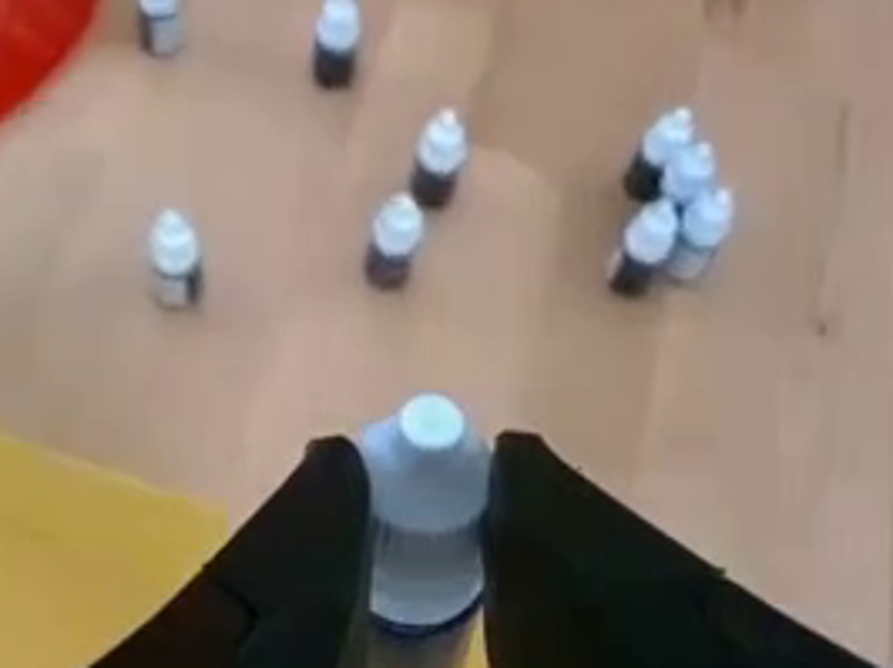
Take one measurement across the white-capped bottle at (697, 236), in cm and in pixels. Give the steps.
Actual size ≈ 4.1 cm
Endpoints: (672, 277), (727, 189)
Size in the image = sqrt((727 - 672)^2 + (277 - 189)^2) = 104 px
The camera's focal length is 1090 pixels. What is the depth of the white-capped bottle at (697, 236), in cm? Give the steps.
Depth = focal length * actual size / size in the image = 1090 * 4.1 / 104 = 43.0 cm
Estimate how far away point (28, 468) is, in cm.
38.3
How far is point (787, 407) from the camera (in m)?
0.41
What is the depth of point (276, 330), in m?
0.42
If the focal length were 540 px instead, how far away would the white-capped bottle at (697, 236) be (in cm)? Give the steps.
Depth = focal length * actual size / size in the image = 540 * 4.1 / 104 = 21.3 cm
